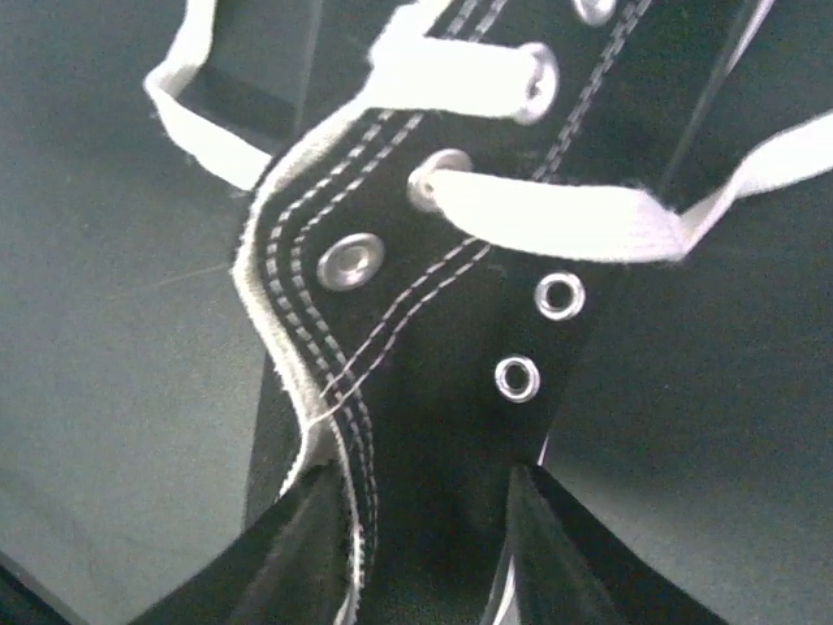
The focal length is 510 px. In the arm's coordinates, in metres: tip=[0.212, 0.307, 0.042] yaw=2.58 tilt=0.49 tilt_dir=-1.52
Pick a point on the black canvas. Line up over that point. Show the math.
Black canvas: at (443, 327)
Going straight down, the gripper lands at: (426, 491)
Offset right in the image ≈ 0.007 m
Offset up in the image ≈ 0.033 m
Image right, in the arm's axes = (cos(yaw), sin(yaw)) = (cos(2.58), sin(2.58)) = (-0.846, 0.533)
Image up, in the arm's axes = (-sin(yaw), cos(yaw)) = (-0.533, -0.846)
Move = offset right × image right + offset up × image up = 0.007 × (-0.846, 0.533) + 0.033 × (-0.533, -0.846) = (-0.024, -0.024) m
Goal = tip + move = (0.212, 0.307) + (-0.024, -0.024) = (0.188, 0.283) m
Distance to move = √((-0.024)² + (-0.024)²) = 0.034 m
Lined up before the move (within 0.02 m)? 0.034 ≥ 0.02, so no
